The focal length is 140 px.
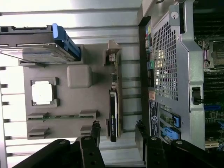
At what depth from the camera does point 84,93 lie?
310 millimetres

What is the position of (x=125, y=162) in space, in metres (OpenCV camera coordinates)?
(0.034, 0.184, 0.325)

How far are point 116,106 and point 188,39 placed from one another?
0.470ft

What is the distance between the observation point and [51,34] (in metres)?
0.157

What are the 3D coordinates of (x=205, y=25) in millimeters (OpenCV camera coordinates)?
(204, -131, 297)

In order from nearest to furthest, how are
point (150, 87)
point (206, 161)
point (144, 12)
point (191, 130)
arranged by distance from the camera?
point (206, 161) < point (191, 130) < point (144, 12) < point (150, 87)

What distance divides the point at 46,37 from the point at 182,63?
0.162 m

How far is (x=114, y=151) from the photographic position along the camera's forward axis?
12.74 inches

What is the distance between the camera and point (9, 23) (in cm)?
30.9

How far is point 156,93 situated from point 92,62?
153 millimetres

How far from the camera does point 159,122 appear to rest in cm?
29.8

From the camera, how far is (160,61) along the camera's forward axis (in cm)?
23.0

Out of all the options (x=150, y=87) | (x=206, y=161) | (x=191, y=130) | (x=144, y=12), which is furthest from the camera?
(x=150, y=87)

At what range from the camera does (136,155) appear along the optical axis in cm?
32.5

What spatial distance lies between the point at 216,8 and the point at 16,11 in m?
0.436

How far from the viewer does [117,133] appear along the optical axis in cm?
24.1

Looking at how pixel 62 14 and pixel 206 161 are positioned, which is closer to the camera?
pixel 206 161

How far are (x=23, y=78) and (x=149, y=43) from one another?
28.2 cm

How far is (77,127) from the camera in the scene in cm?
31.2

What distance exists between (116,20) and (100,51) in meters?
0.078

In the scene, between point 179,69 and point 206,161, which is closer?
point 206,161

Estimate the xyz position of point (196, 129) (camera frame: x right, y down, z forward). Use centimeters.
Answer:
(9.4, 4.8, 15.2)
